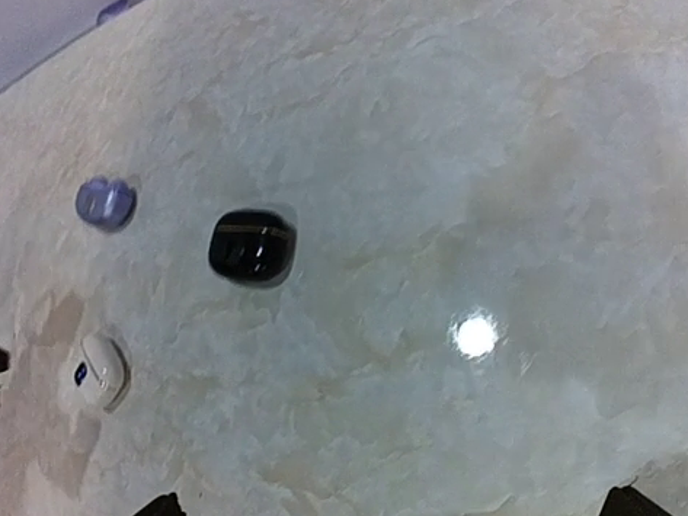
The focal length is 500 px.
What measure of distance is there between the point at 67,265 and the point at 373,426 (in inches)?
12.57

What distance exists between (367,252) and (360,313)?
3.6 centimetres

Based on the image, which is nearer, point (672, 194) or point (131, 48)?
point (672, 194)

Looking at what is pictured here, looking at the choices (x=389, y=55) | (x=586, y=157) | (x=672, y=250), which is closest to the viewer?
(x=672, y=250)

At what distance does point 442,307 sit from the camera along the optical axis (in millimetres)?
259

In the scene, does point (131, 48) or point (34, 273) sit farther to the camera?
point (131, 48)

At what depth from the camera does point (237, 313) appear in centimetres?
31.1

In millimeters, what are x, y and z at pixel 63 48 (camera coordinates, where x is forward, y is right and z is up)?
(588, -403, 296)

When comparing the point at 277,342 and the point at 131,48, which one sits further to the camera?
the point at 131,48

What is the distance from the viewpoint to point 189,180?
1.199 ft

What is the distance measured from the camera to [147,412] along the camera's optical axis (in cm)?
32.0

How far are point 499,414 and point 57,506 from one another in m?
0.36

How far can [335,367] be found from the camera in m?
0.27

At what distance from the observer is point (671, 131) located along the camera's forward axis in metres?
0.23

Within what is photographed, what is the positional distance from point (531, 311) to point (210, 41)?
361 millimetres

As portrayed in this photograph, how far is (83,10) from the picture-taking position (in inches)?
21.64

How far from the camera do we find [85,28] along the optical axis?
576 mm

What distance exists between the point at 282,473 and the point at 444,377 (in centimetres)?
11.0

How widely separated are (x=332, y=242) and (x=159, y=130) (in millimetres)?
212

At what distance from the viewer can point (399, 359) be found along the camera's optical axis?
26.0 centimetres

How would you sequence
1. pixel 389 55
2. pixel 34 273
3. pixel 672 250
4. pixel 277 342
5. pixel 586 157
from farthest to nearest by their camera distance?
pixel 34 273 → pixel 389 55 → pixel 277 342 → pixel 586 157 → pixel 672 250

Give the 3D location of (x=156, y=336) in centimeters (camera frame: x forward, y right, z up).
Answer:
(33.5, -13.5, -5.5)

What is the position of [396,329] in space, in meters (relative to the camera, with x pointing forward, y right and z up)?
(0.266, 0.028, -0.039)
